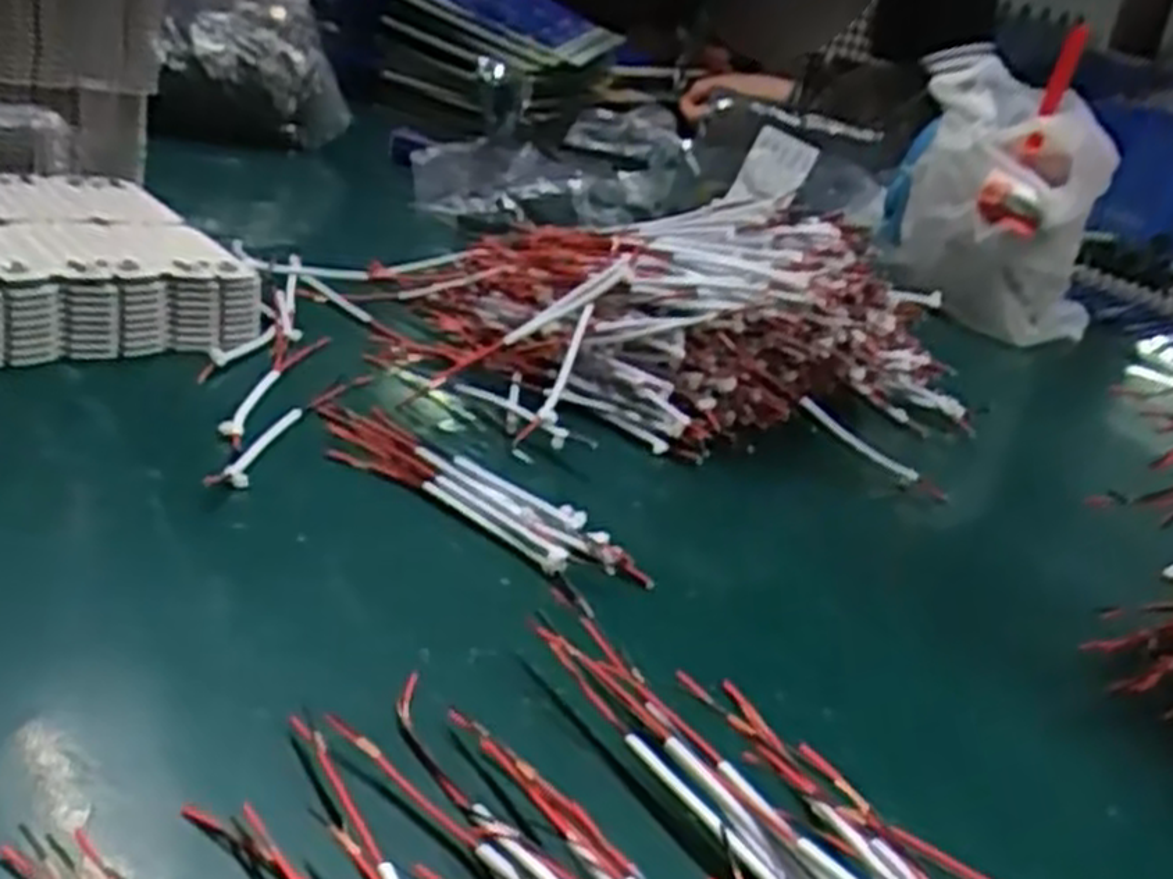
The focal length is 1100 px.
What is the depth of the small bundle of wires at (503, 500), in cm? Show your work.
Edges: (324, 424), (653, 586)
Real span ≈ 15.5 cm
Span in pixels = √((653 − 324)² + (586 − 424)²) = 367 px
Depth = focal length × real span ÷ span in pixels = 1100 × 15.5 ÷ 367 = 46.5 cm
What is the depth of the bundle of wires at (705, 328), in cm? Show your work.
Edges: (382, 354), (926, 301)
Real span ≈ 29.8 cm
Span in pixels = √((926 − 382)² + (354 − 301)²) = 547 px
Depth = focal length × real span ÷ span in pixels = 1100 × 29.8 ÷ 547 = 59.9 cm
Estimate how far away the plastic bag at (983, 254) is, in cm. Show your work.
Edges: (1027, 84), (975, 330)
Real span ≈ 19.1 cm
Span in pixels = √((1027 − 975)² + (330 − 84)²) = 251 px
Depth = focal length × real span ÷ span in pixels = 1100 × 19.1 ÷ 251 = 83.7 cm
